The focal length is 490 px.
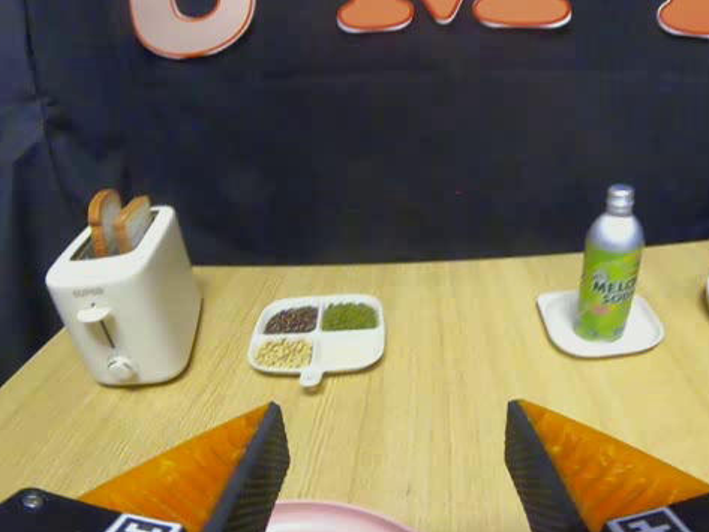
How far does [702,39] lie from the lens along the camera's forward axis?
54.6cm

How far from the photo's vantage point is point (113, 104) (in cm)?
78.5

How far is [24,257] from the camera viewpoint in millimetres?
814

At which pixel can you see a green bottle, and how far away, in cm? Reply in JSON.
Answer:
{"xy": [609, 268], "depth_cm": 44.3}

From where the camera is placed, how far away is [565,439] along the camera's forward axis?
0.12 m

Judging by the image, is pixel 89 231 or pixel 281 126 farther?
pixel 281 126

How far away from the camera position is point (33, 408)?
18.34 inches

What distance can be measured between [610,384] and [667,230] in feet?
1.53

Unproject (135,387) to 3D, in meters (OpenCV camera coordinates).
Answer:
(-0.251, 0.165, 0.511)

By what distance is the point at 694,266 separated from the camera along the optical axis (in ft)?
1.94

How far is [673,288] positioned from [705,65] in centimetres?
41.8

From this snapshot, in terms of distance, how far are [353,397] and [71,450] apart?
30.3 cm

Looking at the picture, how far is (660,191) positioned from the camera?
69.7 cm

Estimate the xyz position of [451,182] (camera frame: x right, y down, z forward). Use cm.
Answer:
(15.3, -15.0, 75.3)

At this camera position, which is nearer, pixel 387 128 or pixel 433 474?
pixel 433 474

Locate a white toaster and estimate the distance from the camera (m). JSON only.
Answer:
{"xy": [125, 298], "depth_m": 0.449}

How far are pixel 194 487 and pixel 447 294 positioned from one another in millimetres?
577

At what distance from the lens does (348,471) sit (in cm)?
38.4

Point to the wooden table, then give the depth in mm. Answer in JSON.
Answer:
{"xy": [459, 400], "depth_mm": 454}

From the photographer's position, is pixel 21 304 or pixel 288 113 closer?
pixel 288 113
